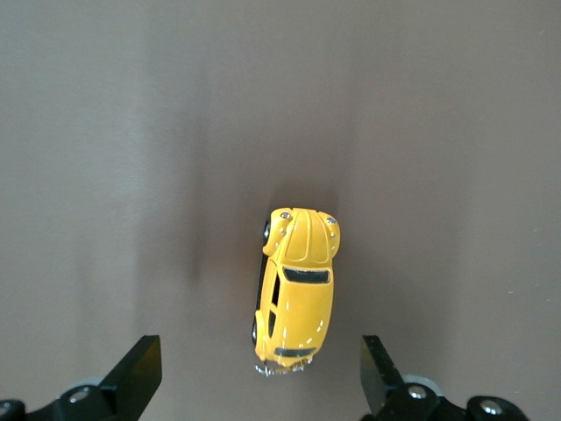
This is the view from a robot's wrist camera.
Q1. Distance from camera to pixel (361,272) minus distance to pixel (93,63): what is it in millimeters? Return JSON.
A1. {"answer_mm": 56}

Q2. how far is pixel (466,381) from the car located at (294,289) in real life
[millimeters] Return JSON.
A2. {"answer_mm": 193}

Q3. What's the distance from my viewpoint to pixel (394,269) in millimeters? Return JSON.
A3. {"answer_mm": 253}

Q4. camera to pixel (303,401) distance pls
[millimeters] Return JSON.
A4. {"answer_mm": 248}

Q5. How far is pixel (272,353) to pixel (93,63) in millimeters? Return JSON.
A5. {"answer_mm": 200}

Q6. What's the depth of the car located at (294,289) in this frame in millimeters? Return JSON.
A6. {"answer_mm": 199}

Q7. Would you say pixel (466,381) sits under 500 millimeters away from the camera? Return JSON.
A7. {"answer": true}

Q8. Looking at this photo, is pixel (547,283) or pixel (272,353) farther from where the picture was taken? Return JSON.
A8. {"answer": "pixel (547,283)"}

